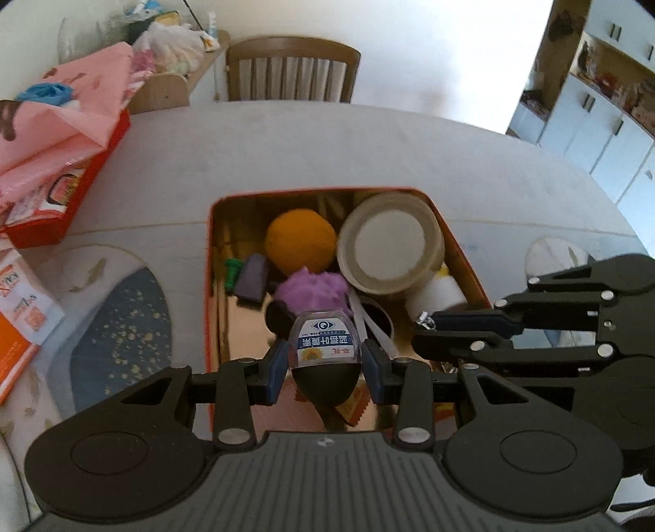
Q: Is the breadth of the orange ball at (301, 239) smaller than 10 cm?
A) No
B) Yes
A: B
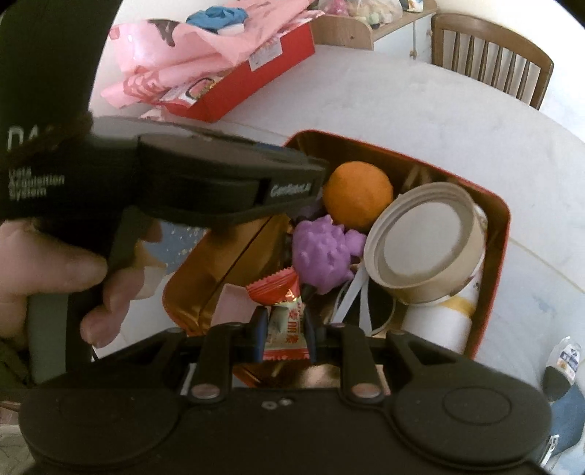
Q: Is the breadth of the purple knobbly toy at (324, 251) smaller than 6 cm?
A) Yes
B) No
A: A
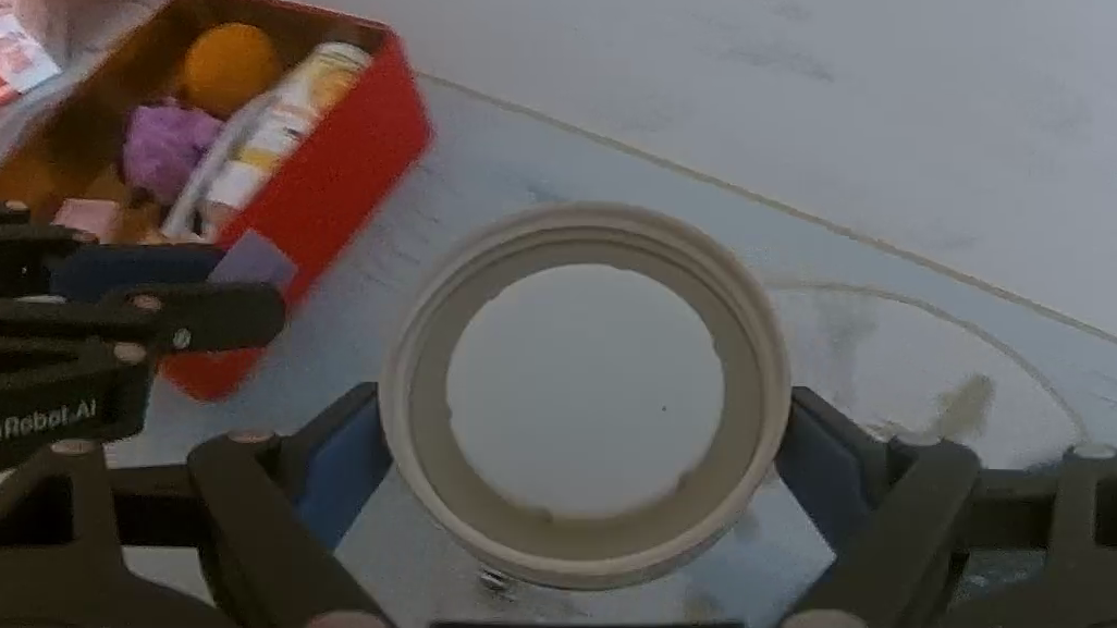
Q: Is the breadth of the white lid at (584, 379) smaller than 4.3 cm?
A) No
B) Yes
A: A
